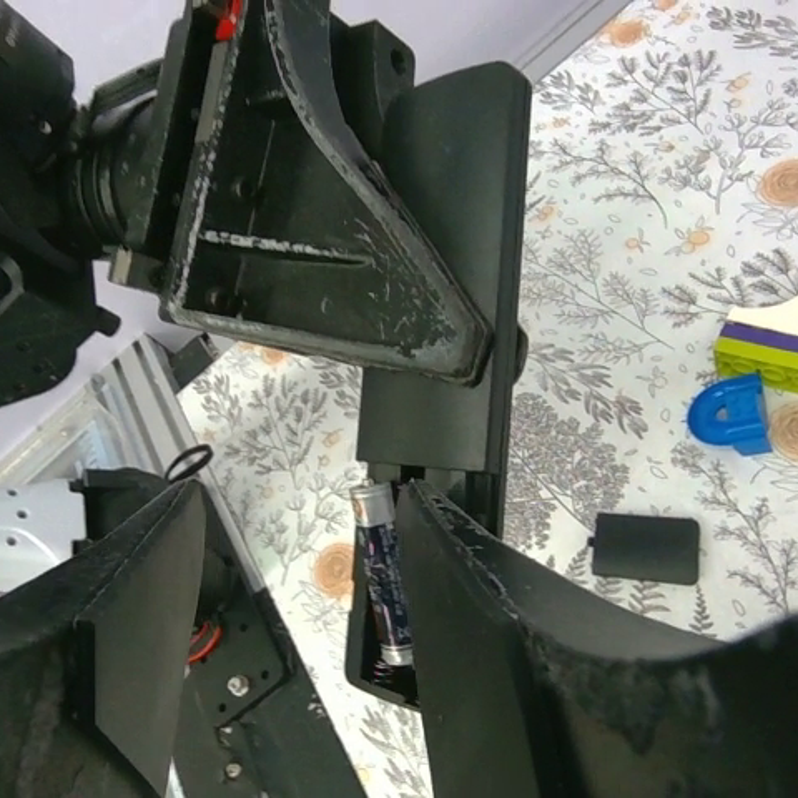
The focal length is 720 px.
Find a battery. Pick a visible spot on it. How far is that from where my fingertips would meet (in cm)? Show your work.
Where the fingertips would meet: pixel (298, 495), depth ≈ 14.9 cm
Battery: pixel (371, 497), depth ≈ 16.9 cm
Ahead = object depth - fingertip depth = 16.9 - 14.9 = 2.0 cm
Right of the fingertips ≈ 1.7 cm
Down from the fingertips ≈ 0.3 cm
Straight-line distance = √(ahead² + right² + down²) = √(2.0² + 1.7² + 0.3²) = 2.6 cm
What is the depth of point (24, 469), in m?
0.76
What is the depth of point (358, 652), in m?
0.17
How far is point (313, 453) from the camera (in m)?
0.58
